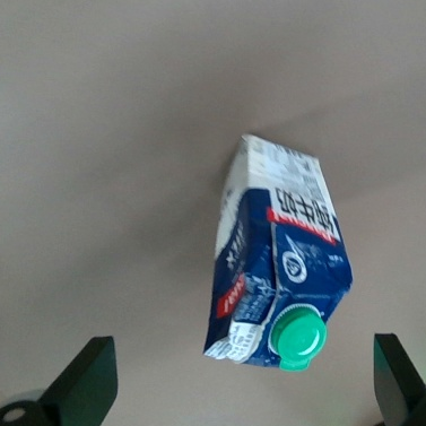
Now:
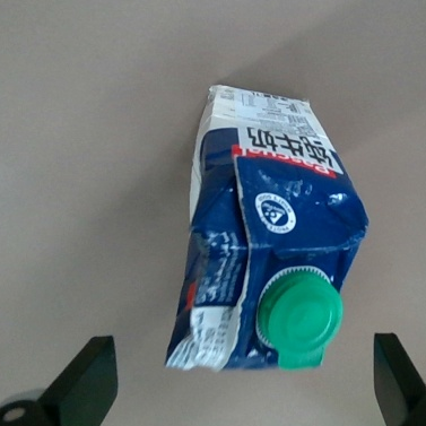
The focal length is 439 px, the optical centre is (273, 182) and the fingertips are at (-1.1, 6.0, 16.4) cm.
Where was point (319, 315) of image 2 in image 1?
[310, 338]
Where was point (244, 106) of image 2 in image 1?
[271, 162]
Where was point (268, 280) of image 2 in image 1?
[282, 310]
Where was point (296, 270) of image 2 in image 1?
[301, 306]
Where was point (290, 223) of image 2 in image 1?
[303, 275]
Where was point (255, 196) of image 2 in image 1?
[283, 253]
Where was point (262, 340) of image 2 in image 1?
[271, 348]
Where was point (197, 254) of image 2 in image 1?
[236, 282]
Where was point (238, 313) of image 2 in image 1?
[262, 330]
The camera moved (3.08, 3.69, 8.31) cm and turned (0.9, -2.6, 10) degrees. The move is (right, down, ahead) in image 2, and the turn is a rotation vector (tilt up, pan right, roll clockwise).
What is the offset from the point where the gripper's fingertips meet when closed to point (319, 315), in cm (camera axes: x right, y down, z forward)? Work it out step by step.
Same point in image 1: (310, 338)
Lens distortion: small
With the camera's turn undone = (310, 338) rotated by (-0.9, 2.6, -10) degrees = (358, 336)
Disparity in x = 358 - 319 = 39 px
Pixels from centre = 358 - 273 = 85 px
Depth = (focal length * move right - pixels from centre * move ahead) / disparity = (439 * 3.08 - 85 * 8.31) / 39 = (1352.12 - 706.35) / 39 = 645.77 / 39 = 16.6 cm
Right of the camera = (x - centre x) * depth / focal length = (319 - 273) * 16.6 / 439 = 1.7 cm
Down from the camera = (y - centre y) * depth / focal length = (315 - 182) * 16.6 / 439 = 5.0 cm
Offset = (right, down, depth) - fingertips = (1.7, 5.0, 16.6) - (-1.1, 6.0, 16.4) = (2.8, -1.0, 0.2) cm
Between the fingers? maybe
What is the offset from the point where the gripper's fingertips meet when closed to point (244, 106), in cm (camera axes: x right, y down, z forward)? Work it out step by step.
Same point in image 1: (271, 162)
Lens distortion: small
With the camera's turn undone = (271, 162) rotated by (-0.9, 2.6, -10) degrees = (288, 168)
Disparity in y = 168 - 106 = 62 px
Pixels from centre = 168 - 182 = -14 px
Depth = (focal length * move down - pixels from centre * move ahead) / disparity = (439 * 3.69 - (-14) * 8.31) / 62 = (1619.91 - (-116.34)) / 62 = 1736.25 / 62 = 28.0 cm
Right of the camera = (x - centre x) * depth / focal length = (244 - 273) * 28.0 / 439 = -1.8 cm
Down from the camera = (y - centre y) * depth / focal length = (106 - 182) * 28.0 / 439 = -4.8 cm
Offset = (right, down, depth) - fingertips = (-1.8, -4.8, 28.0) - (-1.1, 6.0, 16.4) = (-0.7, -10.8, 11.6) cm
Between the fingers? no
